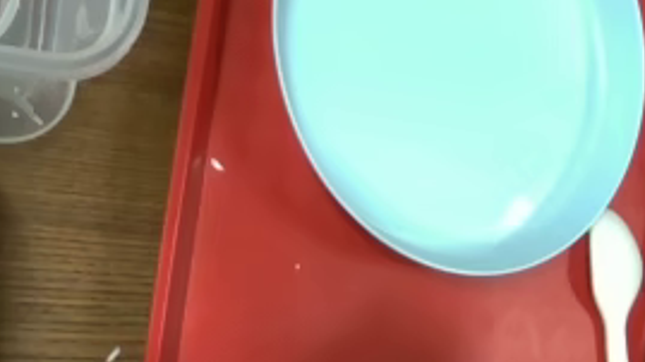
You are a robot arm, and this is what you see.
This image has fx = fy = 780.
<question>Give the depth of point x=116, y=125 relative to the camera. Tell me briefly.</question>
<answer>11 in from the camera.</answer>
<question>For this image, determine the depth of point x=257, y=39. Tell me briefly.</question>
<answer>Depth: 12 in.</answer>
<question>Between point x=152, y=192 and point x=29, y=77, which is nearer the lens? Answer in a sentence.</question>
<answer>That would be point x=29, y=77.</answer>
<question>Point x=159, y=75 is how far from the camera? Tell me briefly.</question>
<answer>Maybe 11 in.</answer>
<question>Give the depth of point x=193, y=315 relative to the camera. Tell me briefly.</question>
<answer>Approximately 11 in.</answer>
